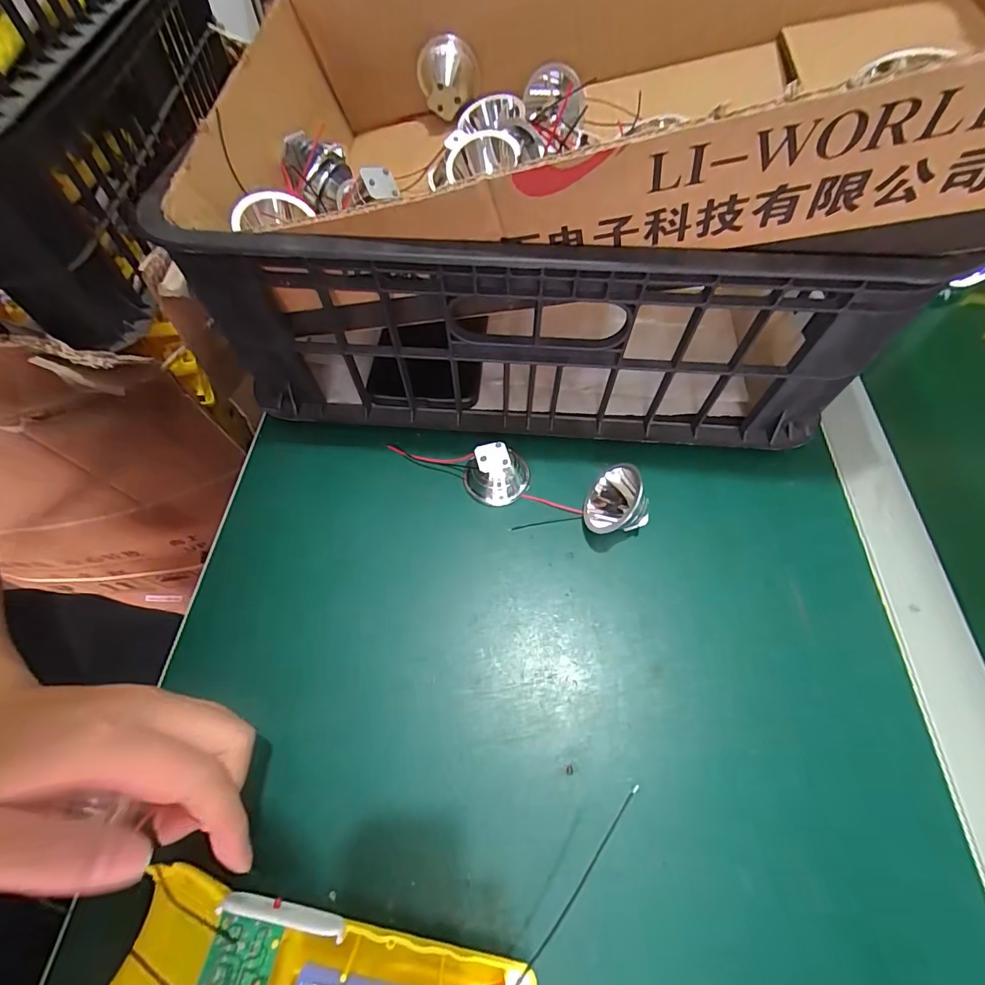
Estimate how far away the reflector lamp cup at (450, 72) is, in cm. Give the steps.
Edges: (447, 33), (447, 122)
Physical size: about 6.3 cm
Size in the image = 122 - 33 = 89 px
Focal length: about 460 px
Depth = focal length * physical size / size in the image = 460 * 6.3 / 89 = 32.6 cm
